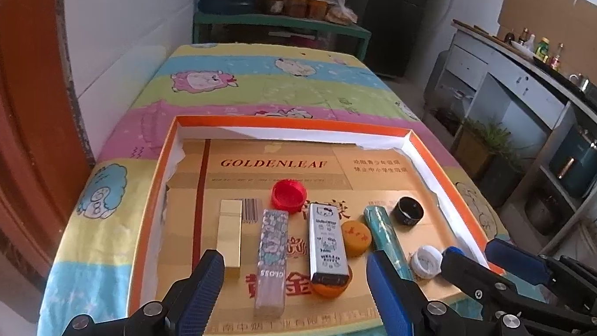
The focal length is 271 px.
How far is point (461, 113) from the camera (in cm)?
136.3
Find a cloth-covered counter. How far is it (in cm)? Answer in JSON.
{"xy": [267, 77], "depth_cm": 47.1}
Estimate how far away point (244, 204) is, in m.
0.23
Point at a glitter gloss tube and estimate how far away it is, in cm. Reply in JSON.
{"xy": [271, 255], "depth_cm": 18.2}
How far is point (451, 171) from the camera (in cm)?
34.9
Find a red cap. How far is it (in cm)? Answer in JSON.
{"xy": [288, 194], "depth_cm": 24.0}
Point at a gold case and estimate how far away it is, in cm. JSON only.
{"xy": [230, 234], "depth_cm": 19.0}
